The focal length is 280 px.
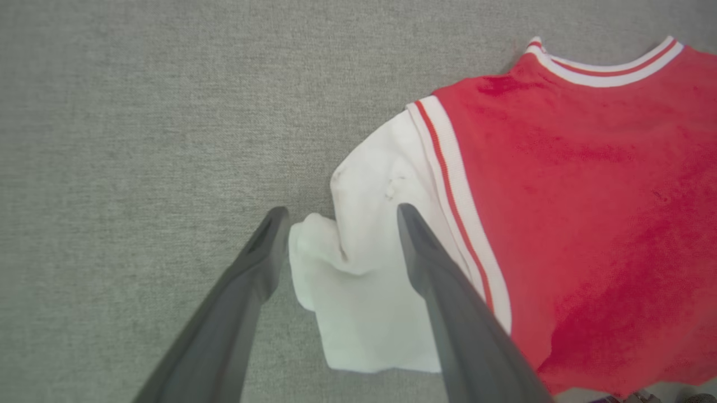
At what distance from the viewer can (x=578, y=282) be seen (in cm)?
15.3

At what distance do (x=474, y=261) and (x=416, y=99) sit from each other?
9.3 centimetres

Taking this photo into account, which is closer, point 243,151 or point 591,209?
point 243,151

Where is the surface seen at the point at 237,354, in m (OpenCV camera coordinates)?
(-0.027, 0.037, 0.063)

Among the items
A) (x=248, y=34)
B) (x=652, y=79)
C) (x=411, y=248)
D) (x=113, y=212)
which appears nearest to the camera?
(x=411, y=248)

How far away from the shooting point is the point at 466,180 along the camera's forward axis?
147mm

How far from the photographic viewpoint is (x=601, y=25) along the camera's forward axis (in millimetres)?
188

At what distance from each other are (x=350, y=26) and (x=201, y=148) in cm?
10.6

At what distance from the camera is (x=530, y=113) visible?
16.2cm

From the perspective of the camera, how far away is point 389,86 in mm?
153

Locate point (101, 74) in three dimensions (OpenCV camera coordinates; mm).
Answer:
(-130, -61, 133)

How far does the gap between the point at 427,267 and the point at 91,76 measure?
0.601 ft

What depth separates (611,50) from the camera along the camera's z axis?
0.609 feet

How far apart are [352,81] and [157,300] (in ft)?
0.480

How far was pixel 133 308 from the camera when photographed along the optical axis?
124 millimetres

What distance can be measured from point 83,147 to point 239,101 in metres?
0.078

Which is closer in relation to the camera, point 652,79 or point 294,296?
point 294,296

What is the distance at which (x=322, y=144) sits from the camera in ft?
0.468

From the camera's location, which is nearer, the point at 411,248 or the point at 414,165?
the point at 411,248

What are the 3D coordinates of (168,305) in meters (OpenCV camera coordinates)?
(-0.088, 0.053, 0.126)

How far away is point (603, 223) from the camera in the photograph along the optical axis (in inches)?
6.29

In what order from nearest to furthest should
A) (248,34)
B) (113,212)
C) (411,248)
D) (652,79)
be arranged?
1. (411,248)
2. (113,212)
3. (248,34)
4. (652,79)

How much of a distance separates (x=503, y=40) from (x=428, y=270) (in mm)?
169
